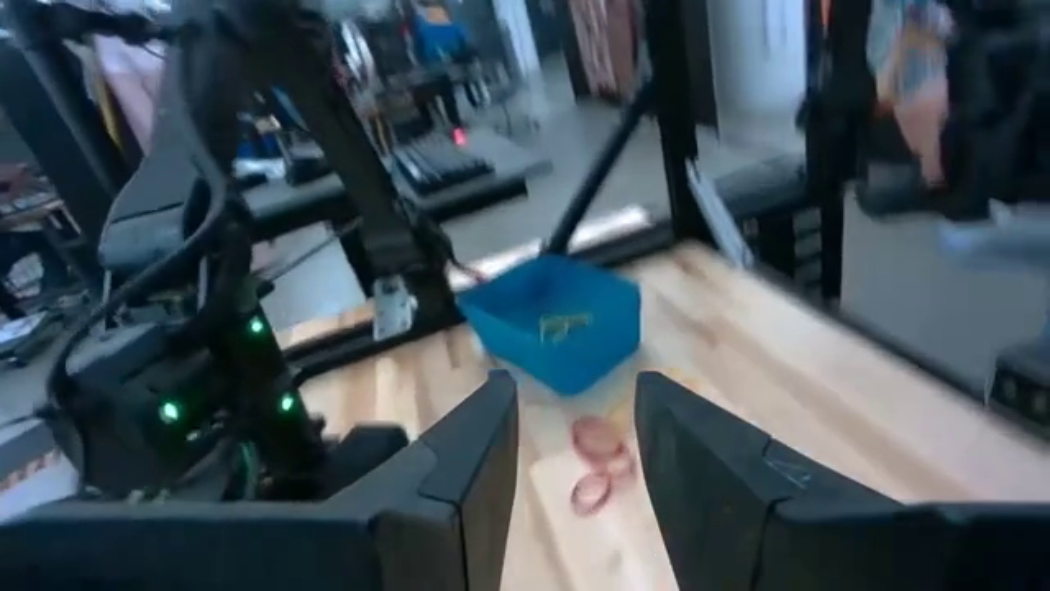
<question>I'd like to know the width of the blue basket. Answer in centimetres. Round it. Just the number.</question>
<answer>17</answer>
